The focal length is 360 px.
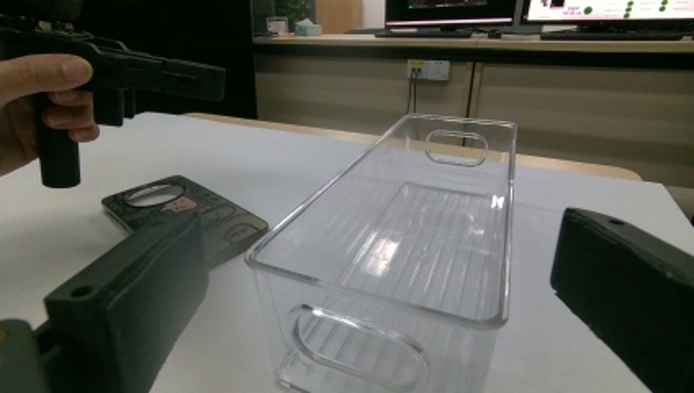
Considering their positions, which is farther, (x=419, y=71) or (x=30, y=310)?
(x=419, y=71)

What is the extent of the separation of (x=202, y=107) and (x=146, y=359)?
5.421 feet

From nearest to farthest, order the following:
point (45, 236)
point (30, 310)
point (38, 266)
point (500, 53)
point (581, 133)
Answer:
point (30, 310) → point (38, 266) → point (45, 236) → point (500, 53) → point (581, 133)

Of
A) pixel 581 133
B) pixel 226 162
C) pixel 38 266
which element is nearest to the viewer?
pixel 38 266

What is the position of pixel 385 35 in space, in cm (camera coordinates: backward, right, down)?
(-167.0, 18.4, -75.5)

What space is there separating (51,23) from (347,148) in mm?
317

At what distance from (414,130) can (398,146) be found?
0.03 meters

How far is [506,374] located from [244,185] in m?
0.29

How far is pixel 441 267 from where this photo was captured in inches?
9.88

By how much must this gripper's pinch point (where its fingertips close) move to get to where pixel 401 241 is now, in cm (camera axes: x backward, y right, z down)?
(-16.8, 3.5, 3.0)

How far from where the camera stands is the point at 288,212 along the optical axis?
0.32 m

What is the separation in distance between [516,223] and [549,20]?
154.8cm

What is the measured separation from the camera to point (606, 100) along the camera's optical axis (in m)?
1.25

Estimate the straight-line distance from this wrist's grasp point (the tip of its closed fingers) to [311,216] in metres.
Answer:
0.08

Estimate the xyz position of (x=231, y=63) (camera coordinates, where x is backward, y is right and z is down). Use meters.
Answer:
(-1.419, -0.459, -0.531)

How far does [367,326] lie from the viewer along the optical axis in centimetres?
12.7

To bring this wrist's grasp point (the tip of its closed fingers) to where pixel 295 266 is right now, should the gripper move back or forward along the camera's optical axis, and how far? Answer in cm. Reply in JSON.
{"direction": "forward", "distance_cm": 6.9}

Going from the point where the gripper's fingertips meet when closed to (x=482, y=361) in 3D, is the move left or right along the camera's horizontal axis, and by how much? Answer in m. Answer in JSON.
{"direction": "right", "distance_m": 0.036}

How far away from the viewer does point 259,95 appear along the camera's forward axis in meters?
1.83

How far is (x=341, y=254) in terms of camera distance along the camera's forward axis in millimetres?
236

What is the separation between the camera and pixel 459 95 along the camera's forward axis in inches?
56.80

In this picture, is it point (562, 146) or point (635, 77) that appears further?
point (562, 146)

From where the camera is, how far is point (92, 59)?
0.22 metres

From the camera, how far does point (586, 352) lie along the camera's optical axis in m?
0.18

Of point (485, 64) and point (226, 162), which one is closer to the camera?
point (226, 162)

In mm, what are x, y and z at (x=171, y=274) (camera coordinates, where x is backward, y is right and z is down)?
(-71, -35, 16)
